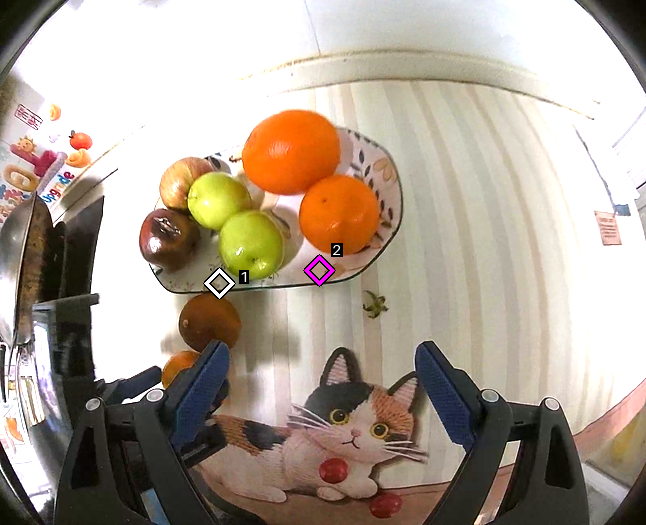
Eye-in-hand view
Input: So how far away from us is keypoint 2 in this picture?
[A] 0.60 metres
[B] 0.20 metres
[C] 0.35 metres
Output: [B]
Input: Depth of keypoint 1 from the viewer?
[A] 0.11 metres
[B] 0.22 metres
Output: [B]
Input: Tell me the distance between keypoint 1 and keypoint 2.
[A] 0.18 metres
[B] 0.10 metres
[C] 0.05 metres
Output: [B]
